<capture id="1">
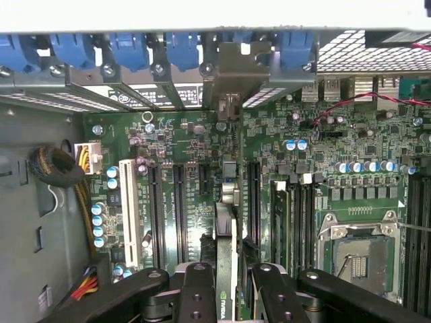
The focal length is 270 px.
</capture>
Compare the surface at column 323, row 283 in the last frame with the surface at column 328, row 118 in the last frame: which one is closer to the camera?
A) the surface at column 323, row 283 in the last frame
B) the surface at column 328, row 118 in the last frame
A

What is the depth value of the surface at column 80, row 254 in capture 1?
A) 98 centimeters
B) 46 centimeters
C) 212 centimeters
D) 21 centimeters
D

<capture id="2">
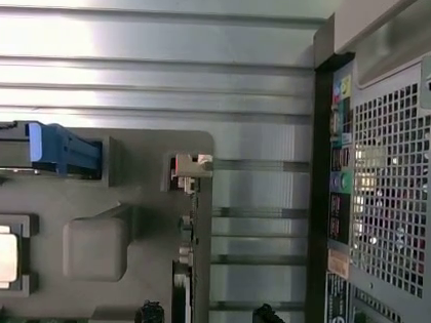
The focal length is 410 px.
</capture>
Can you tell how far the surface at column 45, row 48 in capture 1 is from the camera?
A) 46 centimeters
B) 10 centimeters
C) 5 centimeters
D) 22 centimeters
B

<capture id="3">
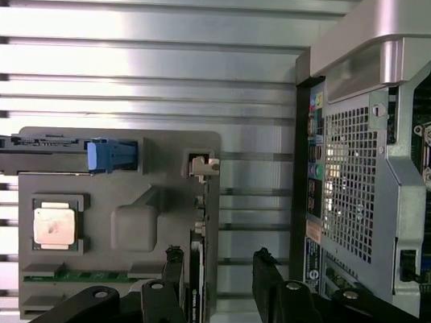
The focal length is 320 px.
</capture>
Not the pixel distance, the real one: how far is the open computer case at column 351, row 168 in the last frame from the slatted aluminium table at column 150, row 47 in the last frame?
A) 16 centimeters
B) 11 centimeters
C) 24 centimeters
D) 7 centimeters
C

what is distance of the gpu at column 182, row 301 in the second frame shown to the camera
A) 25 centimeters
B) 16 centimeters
A

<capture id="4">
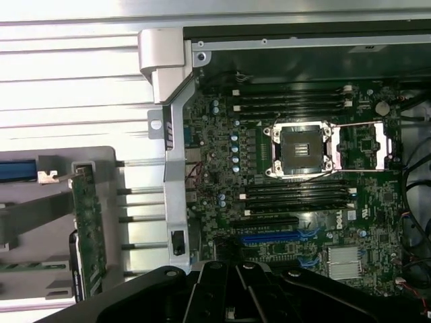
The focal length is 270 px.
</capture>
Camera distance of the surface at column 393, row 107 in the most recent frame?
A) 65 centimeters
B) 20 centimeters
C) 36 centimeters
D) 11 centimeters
C

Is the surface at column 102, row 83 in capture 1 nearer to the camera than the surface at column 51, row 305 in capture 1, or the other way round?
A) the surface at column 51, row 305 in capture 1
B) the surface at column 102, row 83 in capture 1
B

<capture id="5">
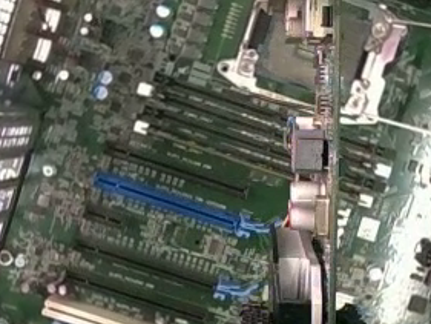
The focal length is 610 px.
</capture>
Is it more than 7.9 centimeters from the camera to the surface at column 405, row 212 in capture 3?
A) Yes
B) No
A

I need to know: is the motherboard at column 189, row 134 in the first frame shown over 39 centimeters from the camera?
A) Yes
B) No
B

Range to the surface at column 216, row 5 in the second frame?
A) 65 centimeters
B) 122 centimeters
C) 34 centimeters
C

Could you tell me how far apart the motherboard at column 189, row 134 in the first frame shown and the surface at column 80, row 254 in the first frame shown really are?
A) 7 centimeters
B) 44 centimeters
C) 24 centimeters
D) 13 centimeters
D

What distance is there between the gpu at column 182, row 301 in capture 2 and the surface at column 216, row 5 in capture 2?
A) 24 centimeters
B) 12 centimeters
A

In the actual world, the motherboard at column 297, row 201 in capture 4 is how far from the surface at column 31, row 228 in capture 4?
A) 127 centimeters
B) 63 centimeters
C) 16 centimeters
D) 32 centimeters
D

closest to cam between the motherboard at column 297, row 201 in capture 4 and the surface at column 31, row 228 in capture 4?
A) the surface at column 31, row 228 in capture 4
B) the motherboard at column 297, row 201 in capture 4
A

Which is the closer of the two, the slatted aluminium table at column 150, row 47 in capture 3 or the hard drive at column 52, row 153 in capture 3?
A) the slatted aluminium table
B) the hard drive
B

